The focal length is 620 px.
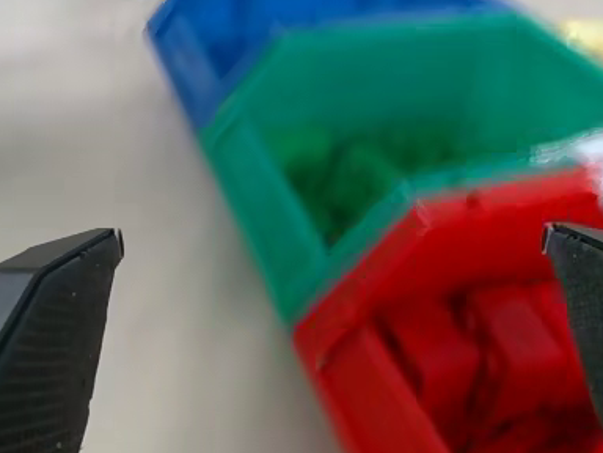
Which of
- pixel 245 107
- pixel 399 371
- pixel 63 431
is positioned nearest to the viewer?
pixel 63 431

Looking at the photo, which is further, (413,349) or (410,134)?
(410,134)

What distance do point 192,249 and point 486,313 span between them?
0.429 feet

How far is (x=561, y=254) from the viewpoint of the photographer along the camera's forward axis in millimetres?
98

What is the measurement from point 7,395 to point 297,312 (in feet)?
0.52

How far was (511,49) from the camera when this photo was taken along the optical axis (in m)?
0.32

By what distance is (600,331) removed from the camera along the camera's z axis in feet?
0.28

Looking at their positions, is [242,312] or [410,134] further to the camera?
[410,134]

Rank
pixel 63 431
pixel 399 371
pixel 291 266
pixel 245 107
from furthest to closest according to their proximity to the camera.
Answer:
pixel 245 107
pixel 291 266
pixel 399 371
pixel 63 431

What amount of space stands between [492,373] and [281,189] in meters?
0.10

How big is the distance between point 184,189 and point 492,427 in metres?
0.18

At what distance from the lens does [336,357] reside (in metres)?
0.20

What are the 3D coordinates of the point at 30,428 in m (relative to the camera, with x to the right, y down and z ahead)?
(-0.029, 0.022, 0.068)

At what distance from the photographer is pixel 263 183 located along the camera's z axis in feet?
0.84

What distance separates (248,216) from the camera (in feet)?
0.84

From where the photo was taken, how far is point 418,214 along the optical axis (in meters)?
0.19

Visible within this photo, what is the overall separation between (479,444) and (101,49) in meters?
0.34

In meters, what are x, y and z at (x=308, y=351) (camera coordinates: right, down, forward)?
(0.002, 0.041, 0.209)

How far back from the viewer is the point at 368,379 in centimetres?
18.9

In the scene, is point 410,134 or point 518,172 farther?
point 410,134

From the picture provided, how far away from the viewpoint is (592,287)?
8.8cm

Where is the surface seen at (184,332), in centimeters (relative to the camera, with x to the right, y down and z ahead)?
(-4.5, 4.1, 24.3)

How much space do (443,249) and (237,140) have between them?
0.12 meters
